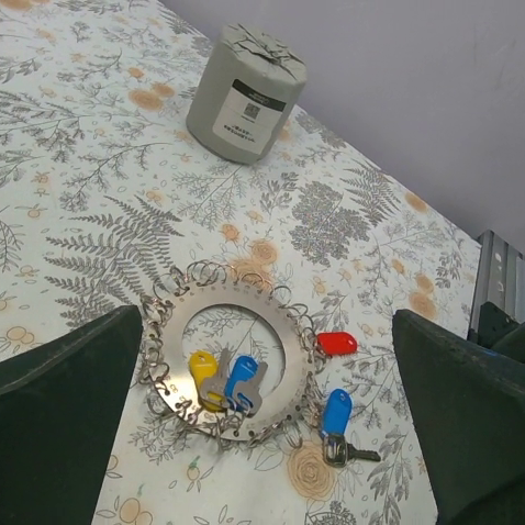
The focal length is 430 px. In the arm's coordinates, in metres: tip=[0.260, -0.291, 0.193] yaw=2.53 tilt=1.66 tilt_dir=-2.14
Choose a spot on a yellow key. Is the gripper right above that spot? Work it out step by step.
Yellow key: at (201, 368)
Spot straight below the gripper: (142, 478)
Gap right in the image ≈ 0.026 m
Gap up in the image ≈ 0.079 m
Image right, in the arm's axes = (cos(yaw), sin(yaw)) = (cos(2.53), sin(2.53)) = (-0.819, 0.574)
Image up, in the arm's axes = (-sin(yaw), cos(yaw)) = (-0.574, -0.819)
Move = gap right * image right + gap up * image up = 0.026 * (-0.819, 0.574) + 0.079 * (-0.574, -0.819) = (-0.067, -0.050) m
New position = tip + move = (0.260, -0.291) + (-0.067, -0.050) = (0.193, -0.341) m
Length of the move = sqrt((-0.067)^2 + (-0.050)^2) = 0.084 m
Lined up (within 0.02 m)? 0.084 >= 0.02, so no
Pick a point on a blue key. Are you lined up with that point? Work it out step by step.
Blue key: at (243, 377)
Spot straight below the gripper: (142, 478)
Gap right in the image ≈ 0.059 m
Gap up in the image ≈ 0.081 m
Image right, in the arm's axes = (cos(yaw), sin(yaw)) = (cos(2.53), sin(2.53)) = (-0.819, 0.574)
Image up, in the arm's axes = (-sin(yaw), cos(yaw)) = (-0.574, -0.819)
Move = gap right * image right + gap up * image up = 0.059 * (-0.819, 0.574) + 0.081 * (-0.574, -0.819) = (-0.095, -0.032) m
New position = tip + move = (0.260, -0.291) + (-0.095, -0.032) = (0.165, -0.323) m
Length of the move = sqrt((-0.095)^2 + (-0.032)^2) = 0.100 m
Lined up (within 0.02 m)? 0.100 >= 0.02, so no
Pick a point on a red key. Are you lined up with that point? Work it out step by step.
Red key: at (336, 343)
Spot straight below the gripper: (142, 478)
Gap right in the image ≈ 0.148 m
Gap up in the image ≈ 0.138 m
Image right, in the arm's axes = (cos(yaw), sin(yaw)) = (cos(2.53), sin(2.53)) = (-0.819, 0.574)
Image up, in the arm's axes = (-sin(yaw), cos(yaw)) = (-0.574, -0.819)
Move = gap right * image right + gap up * image up = 0.148 * (-0.819, 0.574) + 0.138 * (-0.574, -0.819) = (-0.200, -0.028) m
New position = tip + move = (0.260, -0.291) + (-0.200, -0.028) = (0.060, -0.319) m
Length of the move = sqrt((-0.200)^2 + (-0.028)^2) = 0.202 m
Lined up (within 0.02 m)? 0.202 >= 0.02, so no
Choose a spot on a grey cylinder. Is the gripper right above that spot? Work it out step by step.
Grey cylinder: at (247, 95)
Spot straight below the gripper: (142, 478)
Gap right in the image ≈ 0.011 m
Gap up in the image ≈ 0.347 m
Image right, in the arm's axes = (cos(yaw), sin(yaw)) = (cos(2.53), sin(2.53)) = (-0.819, 0.574)
Image up, in the arm's axes = (-sin(yaw), cos(yaw)) = (-0.574, -0.819)
Move = gap right * image right + gap up * image up = 0.011 * (-0.819, 0.574) + 0.347 * (-0.574, -0.819) = (-0.208, -0.278) m
New position = tip + move = (0.260, -0.291) + (-0.208, -0.278) = (0.052, -0.569) m
Length of the move = sqrt((-0.208)^2 + (-0.278)^2) = 0.347 m
Lined up (within 0.02 m)? 0.347 >= 0.02, so no
